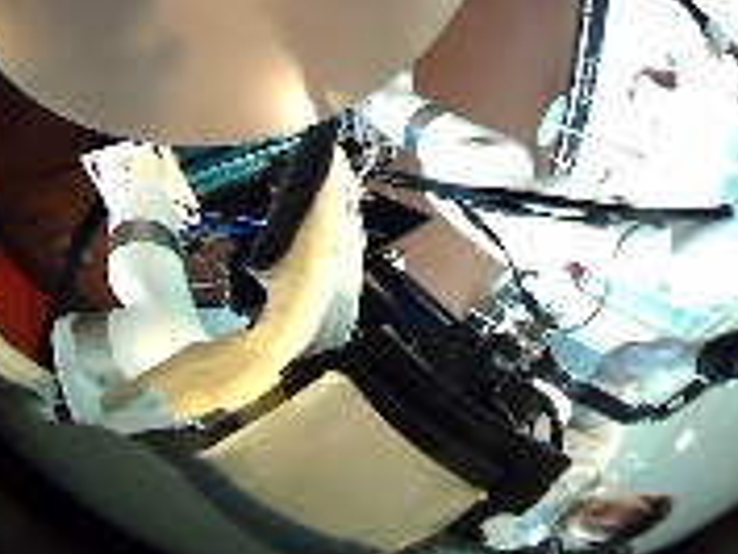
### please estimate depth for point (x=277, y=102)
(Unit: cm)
38 centimetres

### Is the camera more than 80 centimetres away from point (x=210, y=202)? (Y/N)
N

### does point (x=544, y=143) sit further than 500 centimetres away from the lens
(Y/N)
N

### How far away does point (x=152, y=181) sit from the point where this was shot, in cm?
42 centimetres

